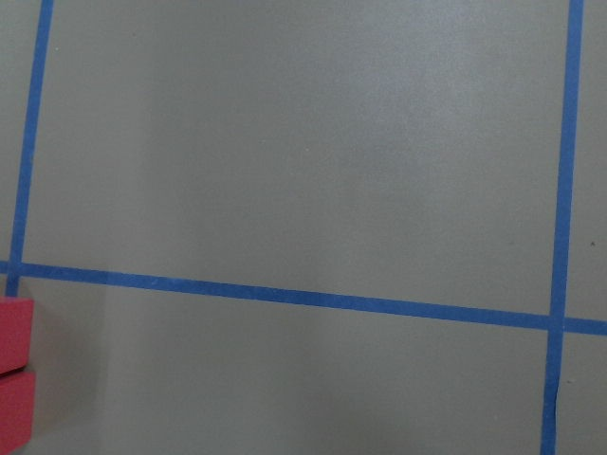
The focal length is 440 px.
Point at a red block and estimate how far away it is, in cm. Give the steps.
Position in the image: (15, 310)
Edges: (16, 298), (16, 368)
Size in pixels = 368 - 298 = 70 px
Physical size ≈ 5.0 cm
Distance = focal length * physical size / size in pixels = 440 * 5.0 / 70 = 31.4 cm
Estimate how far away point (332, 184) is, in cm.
31.8
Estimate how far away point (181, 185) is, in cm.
32.5
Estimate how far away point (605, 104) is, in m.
0.308
